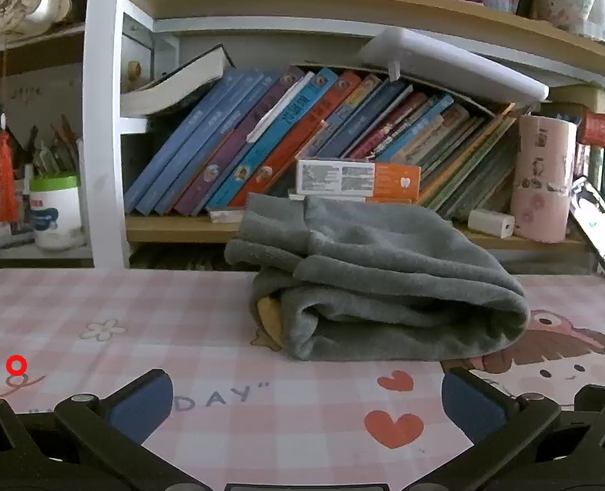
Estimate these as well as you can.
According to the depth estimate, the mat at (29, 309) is 32.9 centimetres from the camera.
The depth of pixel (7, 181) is 42.9 centimetres.
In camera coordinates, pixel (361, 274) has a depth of 27.1 centimetres.
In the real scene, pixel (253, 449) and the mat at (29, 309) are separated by 27.4 centimetres, point to point.
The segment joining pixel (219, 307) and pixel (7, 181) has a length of 33.9 centimetres.
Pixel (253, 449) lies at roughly 19.5 centimetres from the camera.
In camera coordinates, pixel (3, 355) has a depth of 25.2 centimetres.
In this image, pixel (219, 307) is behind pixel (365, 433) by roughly 15.5 centimetres.
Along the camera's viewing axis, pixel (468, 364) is 27.8 centimetres out.
